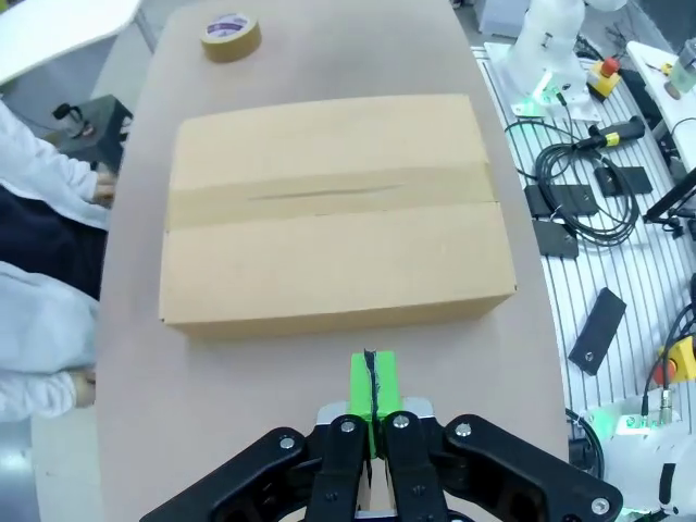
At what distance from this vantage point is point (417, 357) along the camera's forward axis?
441 mm

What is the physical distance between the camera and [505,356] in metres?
0.438

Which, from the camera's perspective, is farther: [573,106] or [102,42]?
[102,42]

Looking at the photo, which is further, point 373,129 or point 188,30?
point 188,30

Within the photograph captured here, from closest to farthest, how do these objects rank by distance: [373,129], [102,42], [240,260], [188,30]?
1. [240,260]
2. [373,129]
3. [188,30]
4. [102,42]

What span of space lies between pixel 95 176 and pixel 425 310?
69.6 centimetres

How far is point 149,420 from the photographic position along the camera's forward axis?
0.419 metres

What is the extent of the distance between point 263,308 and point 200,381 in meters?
0.157

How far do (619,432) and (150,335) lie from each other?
2.353ft

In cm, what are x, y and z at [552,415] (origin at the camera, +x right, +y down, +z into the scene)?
(25.1, 18.2, 41.1)

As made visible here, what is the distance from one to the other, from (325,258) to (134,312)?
28.1 cm

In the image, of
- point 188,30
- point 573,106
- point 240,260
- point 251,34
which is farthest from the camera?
point 573,106

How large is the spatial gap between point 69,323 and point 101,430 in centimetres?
21.3

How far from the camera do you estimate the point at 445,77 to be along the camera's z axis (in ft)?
1.905

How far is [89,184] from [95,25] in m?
0.483

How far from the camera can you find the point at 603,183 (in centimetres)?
66.7

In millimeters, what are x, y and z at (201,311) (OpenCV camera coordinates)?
(-140, 44, 361)

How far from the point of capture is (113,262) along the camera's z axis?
0.486 metres

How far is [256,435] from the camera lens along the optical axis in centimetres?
41.5

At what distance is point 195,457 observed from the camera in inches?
15.97

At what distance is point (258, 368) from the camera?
440 millimetres

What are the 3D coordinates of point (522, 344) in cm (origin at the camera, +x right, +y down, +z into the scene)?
(21.4, 9.5, 44.2)

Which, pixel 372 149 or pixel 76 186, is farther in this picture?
pixel 76 186
